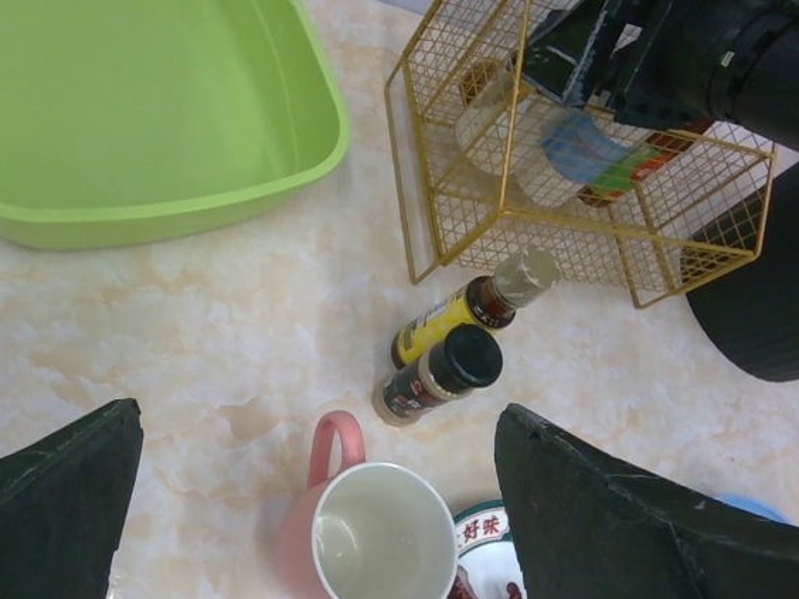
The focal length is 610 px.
- side shift to align with the pink mug: Right by 3.4 cm
- depth reading for the pink mug: 38.2 cm
